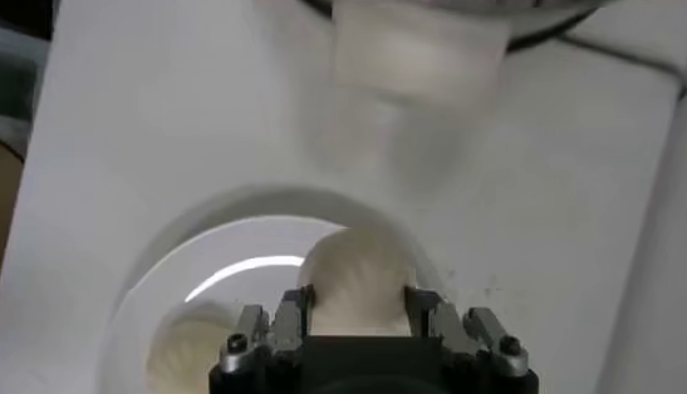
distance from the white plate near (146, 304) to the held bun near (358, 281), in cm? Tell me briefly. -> Roughly 22.6 cm in a straight line.
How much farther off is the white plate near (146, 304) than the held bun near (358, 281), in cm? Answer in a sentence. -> My estimate is 12.9 cm.
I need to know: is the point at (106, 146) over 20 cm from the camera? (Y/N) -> Y
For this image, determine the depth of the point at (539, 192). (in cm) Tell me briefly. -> 42.3 cm or so.
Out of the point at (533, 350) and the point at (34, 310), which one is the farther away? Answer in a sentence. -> The farther one is the point at (533, 350).
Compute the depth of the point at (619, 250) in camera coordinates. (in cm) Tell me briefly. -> Somewhere near 43.9 cm.
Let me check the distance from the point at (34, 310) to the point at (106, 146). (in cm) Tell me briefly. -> Close to 16.1 cm.
